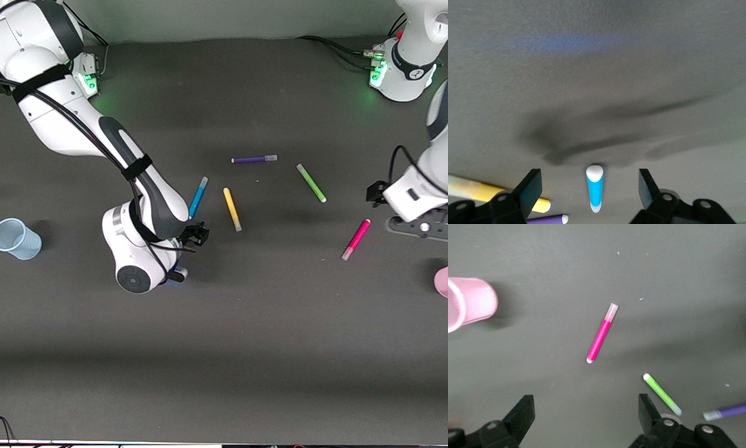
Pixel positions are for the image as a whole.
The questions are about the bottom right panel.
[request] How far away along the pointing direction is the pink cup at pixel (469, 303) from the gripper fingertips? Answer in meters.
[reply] 0.122 m
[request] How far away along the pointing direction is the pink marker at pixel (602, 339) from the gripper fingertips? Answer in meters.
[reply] 0.213 m
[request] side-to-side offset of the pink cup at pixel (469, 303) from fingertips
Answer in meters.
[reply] 0.190 m left
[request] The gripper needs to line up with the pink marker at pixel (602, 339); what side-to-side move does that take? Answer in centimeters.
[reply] 1.7 cm right
